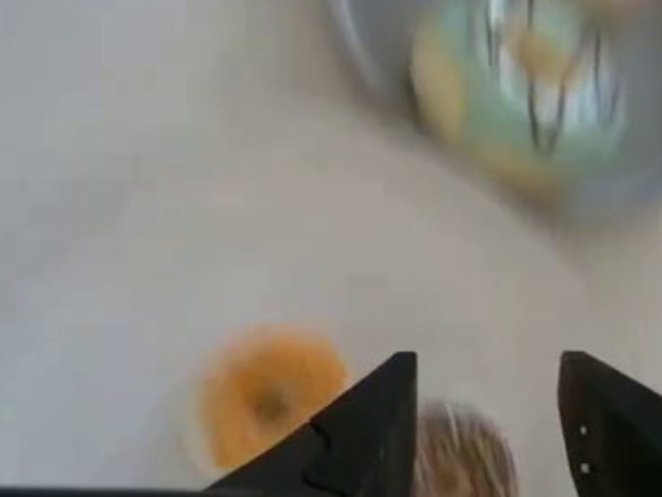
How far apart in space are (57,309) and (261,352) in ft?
0.189

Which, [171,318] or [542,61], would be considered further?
[542,61]

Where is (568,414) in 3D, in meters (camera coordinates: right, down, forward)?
(0.037, 0.026, 0.084)

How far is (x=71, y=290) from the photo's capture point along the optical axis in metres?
0.176

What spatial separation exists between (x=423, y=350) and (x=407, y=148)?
0.072 meters

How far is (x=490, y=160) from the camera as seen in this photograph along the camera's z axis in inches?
7.33

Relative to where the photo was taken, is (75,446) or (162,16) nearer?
(75,446)

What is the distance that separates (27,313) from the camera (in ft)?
0.569

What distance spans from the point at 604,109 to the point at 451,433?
0.128m

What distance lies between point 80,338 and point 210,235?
0.047 m

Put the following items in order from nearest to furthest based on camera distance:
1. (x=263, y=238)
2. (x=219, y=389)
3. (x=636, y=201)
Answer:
(x=219, y=389), (x=263, y=238), (x=636, y=201)

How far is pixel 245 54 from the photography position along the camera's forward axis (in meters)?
0.217

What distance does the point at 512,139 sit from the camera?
18.3cm

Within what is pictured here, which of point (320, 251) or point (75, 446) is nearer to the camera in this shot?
point (75, 446)

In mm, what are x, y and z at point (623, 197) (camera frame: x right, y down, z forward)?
(118, -21, 219)

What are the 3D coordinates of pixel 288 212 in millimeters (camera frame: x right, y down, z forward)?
(-13, -12, 197)

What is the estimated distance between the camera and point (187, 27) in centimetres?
21.5

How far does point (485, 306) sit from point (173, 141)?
120 mm

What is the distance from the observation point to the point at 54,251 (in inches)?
7.13

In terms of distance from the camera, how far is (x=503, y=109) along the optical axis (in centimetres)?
18.4

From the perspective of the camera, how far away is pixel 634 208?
0.725 feet

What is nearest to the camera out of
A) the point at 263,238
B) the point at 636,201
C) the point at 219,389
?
the point at 219,389

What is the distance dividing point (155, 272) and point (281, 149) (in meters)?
0.059
